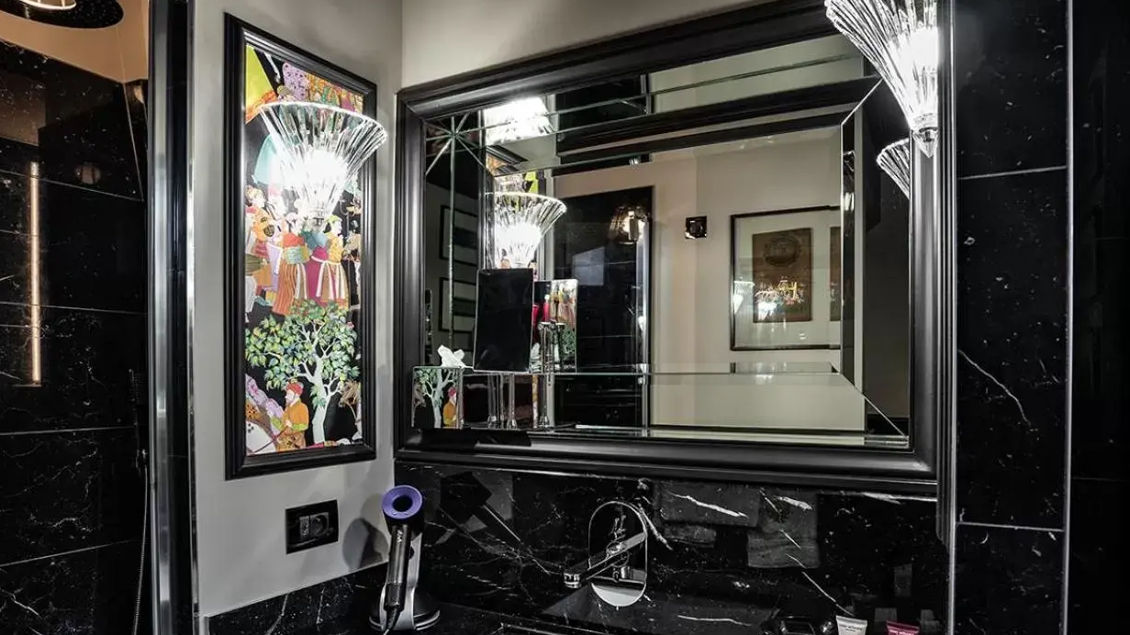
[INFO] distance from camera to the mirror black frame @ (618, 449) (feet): 4.8
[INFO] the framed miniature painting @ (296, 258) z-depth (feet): 4.9
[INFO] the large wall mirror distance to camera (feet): 4.7
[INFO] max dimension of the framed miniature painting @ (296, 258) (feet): 2.6
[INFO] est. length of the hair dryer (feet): 0.9
